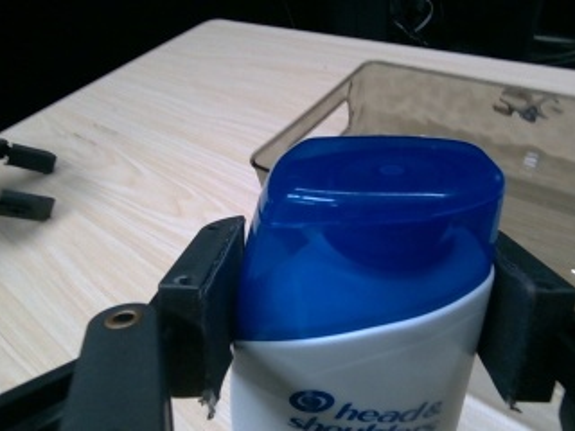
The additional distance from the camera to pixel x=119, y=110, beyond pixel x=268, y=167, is 26 centimeters.
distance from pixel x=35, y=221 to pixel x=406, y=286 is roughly 41 centimeters
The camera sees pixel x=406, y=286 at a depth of 7 centimeters.
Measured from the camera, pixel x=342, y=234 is 7 centimeters away.
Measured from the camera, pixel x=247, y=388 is 8 centimeters away.
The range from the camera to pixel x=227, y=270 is 8 centimeters.
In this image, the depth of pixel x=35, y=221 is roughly 38 centimeters.
